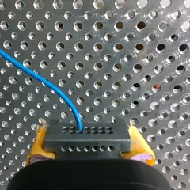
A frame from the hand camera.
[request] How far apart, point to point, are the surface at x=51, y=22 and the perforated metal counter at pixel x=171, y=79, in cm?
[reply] Just about 13.3 cm.
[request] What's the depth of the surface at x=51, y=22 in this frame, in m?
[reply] Somewhere near 0.242 m.
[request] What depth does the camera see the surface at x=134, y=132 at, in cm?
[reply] Somewhere near 12.5 cm.
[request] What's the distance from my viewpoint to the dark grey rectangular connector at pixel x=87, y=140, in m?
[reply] Approximately 0.110 m.
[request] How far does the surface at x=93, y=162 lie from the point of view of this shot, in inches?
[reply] The surface at x=93, y=162 sits about 3.2 in away.
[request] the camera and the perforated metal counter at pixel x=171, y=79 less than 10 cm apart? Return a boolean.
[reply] false
